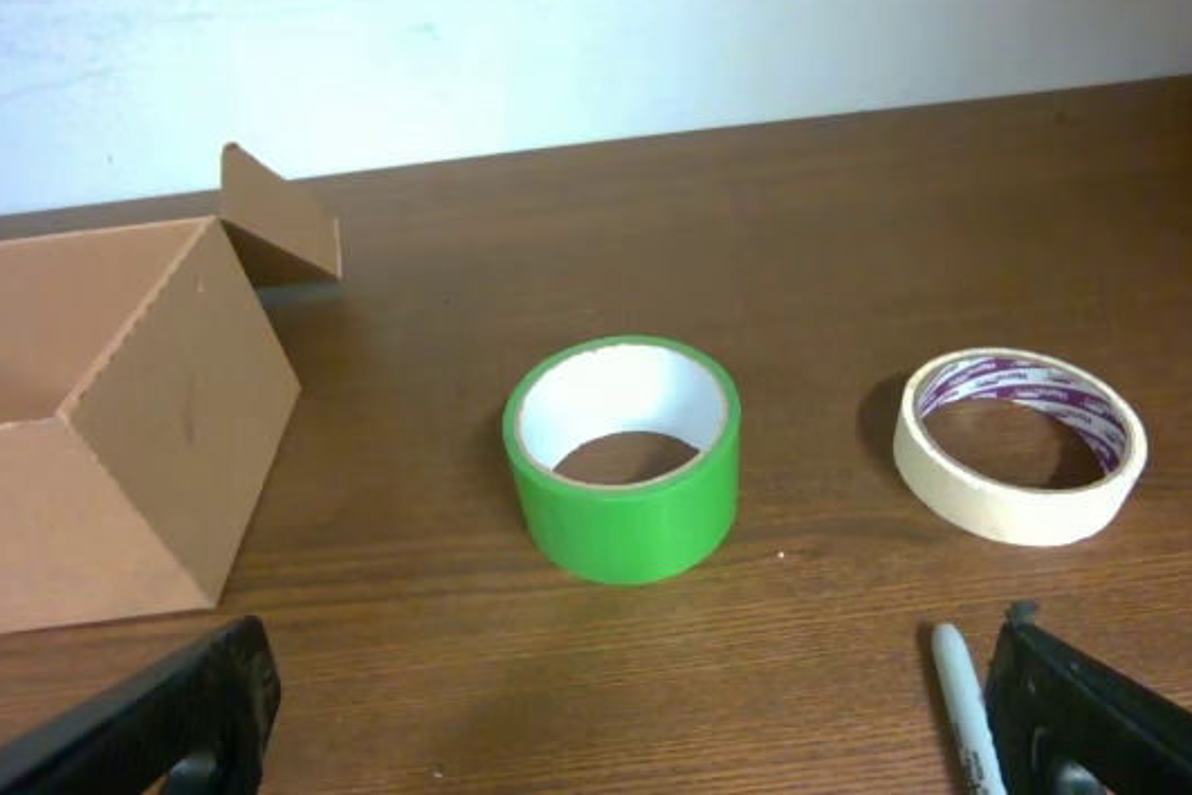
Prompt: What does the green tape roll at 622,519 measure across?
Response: 8.2 cm

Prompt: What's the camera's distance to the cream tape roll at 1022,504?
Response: 26.6 cm

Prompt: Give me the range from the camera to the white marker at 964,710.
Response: 22.7 cm

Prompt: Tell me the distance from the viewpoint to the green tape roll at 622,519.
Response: 25.1 cm

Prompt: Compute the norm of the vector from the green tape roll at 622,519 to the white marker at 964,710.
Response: 12.3 cm

